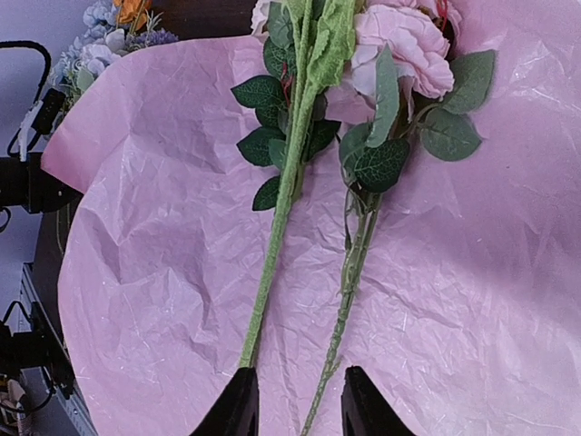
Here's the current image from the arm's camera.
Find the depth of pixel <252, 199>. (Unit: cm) 23.1 centimetres.
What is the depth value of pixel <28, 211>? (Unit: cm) 25.8 centimetres.
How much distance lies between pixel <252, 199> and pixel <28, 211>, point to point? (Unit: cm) 27.2 centimetres.
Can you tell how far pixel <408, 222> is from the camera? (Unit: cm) 17.9 centimetres.
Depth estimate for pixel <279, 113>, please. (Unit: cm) 21.2 centimetres.
